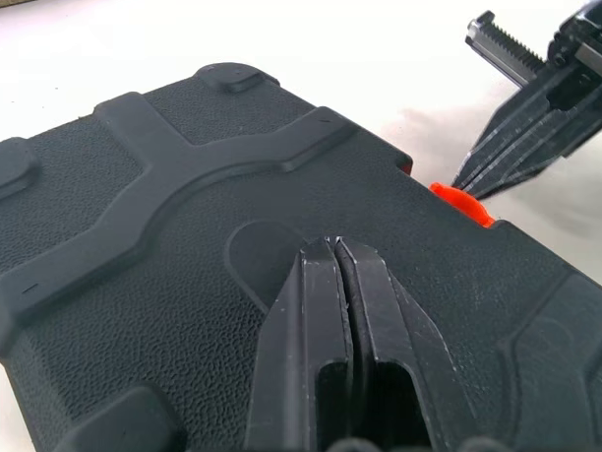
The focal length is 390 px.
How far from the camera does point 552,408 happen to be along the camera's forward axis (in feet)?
0.301

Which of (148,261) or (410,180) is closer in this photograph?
(148,261)

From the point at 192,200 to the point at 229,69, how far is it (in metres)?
0.091

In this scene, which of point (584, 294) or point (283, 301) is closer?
point (283, 301)

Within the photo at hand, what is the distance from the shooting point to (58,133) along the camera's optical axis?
0.529 ft

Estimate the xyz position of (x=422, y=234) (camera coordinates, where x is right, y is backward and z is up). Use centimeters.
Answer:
(4.0, -12.7, -0.3)

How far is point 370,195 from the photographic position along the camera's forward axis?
0.455ft

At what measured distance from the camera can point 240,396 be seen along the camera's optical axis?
89 millimetres

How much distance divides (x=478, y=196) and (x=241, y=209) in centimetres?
9.6

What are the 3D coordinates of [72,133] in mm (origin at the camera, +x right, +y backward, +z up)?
(-96, -161, 39)

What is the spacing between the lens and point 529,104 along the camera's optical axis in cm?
15.5

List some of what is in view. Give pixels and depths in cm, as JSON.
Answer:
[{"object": "lid", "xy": [185, 220], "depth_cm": 12.7}, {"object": "latch", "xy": [461, 202], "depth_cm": 14.5}]

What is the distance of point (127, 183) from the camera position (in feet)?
0.457

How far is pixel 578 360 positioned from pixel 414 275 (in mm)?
48

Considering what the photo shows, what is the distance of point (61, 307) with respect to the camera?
0.334 feet

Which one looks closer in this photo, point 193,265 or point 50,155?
point 193,265

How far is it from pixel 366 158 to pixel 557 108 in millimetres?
81

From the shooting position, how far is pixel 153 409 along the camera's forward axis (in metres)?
0.085
